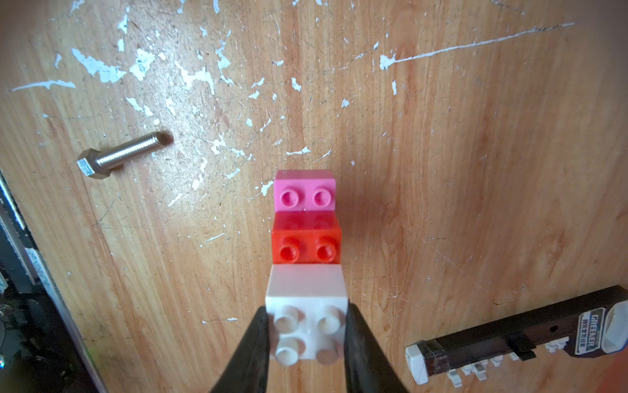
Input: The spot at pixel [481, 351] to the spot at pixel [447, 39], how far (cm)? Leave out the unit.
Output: 33.4
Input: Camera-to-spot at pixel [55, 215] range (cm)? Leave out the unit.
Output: 21.3
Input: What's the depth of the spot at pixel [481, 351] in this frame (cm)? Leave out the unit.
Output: 27.5
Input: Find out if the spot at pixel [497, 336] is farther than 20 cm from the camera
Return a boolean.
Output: true
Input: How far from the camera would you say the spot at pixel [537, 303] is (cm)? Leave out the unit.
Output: 27.5
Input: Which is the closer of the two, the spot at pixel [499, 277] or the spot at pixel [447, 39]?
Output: spot at pixel [447, 39]
